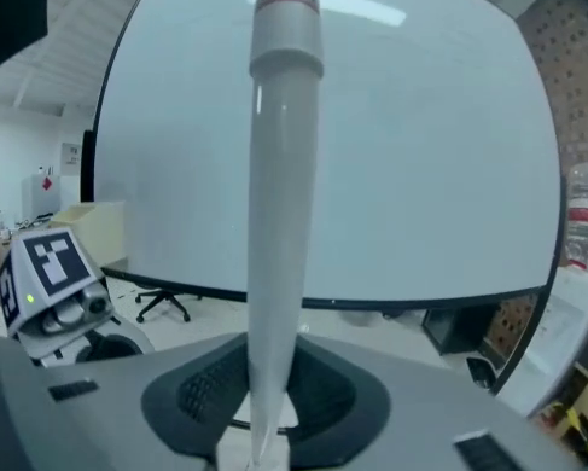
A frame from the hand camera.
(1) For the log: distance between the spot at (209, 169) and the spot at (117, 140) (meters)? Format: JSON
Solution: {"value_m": 0.238}
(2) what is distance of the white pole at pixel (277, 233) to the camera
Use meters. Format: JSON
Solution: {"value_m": 0.054}
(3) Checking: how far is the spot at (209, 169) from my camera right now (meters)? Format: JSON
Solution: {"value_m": 0.253}
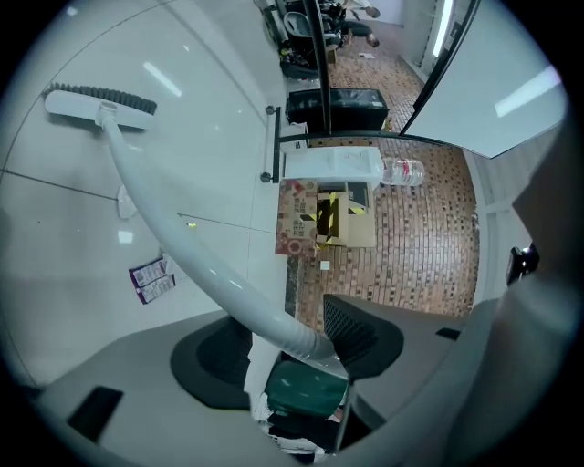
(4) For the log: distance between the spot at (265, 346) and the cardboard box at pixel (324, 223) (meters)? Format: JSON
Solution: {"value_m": 1.049}
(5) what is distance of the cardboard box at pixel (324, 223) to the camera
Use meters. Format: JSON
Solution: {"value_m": 0.984}
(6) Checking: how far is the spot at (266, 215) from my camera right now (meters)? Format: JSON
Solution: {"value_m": 0.881}
